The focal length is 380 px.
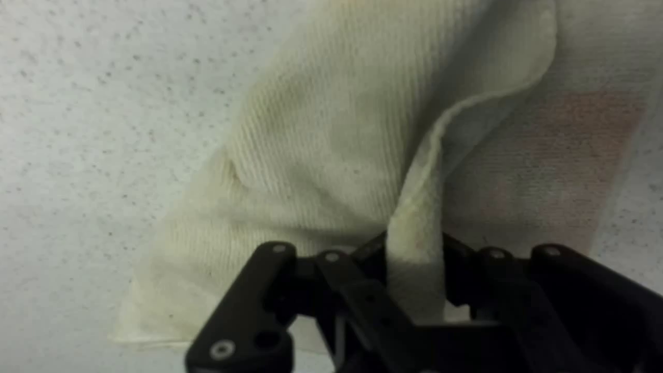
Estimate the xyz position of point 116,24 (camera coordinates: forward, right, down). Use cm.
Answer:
(13.8, -7.8, -5.9)

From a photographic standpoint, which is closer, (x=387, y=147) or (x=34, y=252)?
(x=387, y=147)

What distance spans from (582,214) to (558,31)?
0.267 feet

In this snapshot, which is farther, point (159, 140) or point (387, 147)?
point (159, 140)

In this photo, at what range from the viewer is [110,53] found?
0.14 m

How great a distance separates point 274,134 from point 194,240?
0.07 meters

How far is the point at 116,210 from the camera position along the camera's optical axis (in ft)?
0.62

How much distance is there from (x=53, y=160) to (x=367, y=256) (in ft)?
0.50

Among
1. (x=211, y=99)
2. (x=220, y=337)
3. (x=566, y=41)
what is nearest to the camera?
(x=220, y=337)

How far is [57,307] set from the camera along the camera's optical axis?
24.3 centimetres

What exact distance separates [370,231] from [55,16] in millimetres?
144

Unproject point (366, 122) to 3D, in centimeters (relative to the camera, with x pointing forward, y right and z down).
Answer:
(13.8, 1.2, -2.3)

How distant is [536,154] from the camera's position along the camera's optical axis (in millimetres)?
151

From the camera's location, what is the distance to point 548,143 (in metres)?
0.15

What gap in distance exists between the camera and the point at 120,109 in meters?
0.16

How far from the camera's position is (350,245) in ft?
0.54

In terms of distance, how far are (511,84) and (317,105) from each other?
68 mm

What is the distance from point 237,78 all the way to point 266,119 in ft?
0.07

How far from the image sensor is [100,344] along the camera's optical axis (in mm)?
263

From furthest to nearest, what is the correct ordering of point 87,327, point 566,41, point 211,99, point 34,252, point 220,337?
1. point 87,327
2. point 34,252
3. point 211,99
4. point 566,41
5. point 220,337

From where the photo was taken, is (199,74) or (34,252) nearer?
(199,74)

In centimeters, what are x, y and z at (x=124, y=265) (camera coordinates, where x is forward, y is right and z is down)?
(21.3, -11.5, 4.4)

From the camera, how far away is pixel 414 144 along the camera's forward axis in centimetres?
14.0
